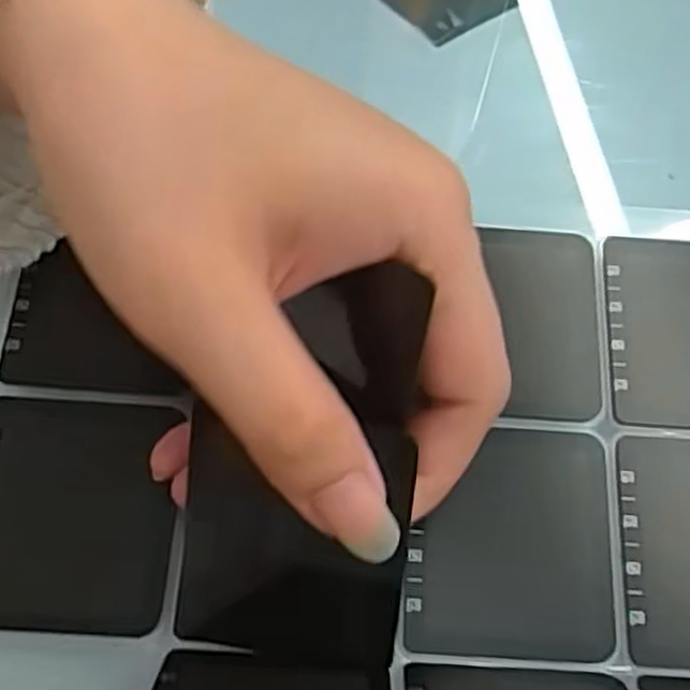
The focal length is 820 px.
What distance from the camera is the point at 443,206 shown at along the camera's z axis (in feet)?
0.507

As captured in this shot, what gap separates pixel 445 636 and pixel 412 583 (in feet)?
0.047

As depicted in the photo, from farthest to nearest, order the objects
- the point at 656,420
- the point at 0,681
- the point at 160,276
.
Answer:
the point at 656,420 → the point at 0,681 → the point at 160,276

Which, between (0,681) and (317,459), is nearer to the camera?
(317,459)

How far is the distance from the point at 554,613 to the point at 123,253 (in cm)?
12.8

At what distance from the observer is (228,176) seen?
14.5 centimetres

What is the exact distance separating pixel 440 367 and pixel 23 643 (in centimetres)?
11.4

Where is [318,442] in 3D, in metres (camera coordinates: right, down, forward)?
(-0.005, 0.018, 0.153)

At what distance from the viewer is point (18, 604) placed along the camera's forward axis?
0.189 meters

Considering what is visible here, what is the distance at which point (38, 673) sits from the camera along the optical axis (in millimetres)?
186

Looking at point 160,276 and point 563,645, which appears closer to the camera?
point 160,276

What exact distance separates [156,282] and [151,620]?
0.288 ft

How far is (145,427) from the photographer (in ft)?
0.683

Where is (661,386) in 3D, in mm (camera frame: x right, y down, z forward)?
(84, 11, 215)

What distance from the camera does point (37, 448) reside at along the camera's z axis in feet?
0.675

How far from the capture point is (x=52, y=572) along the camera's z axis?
0.194 meters

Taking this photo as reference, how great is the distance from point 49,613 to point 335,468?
0.269 ft

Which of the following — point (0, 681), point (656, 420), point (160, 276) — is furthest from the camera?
point (656, 420)

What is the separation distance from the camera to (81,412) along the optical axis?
209 millimetres

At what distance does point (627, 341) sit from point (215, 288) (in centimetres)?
12.4

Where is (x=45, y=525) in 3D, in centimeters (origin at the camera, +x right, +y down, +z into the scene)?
(-7.2, 4.4, 19.9)

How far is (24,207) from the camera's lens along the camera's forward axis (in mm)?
228

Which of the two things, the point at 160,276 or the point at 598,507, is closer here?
the point at 160,276
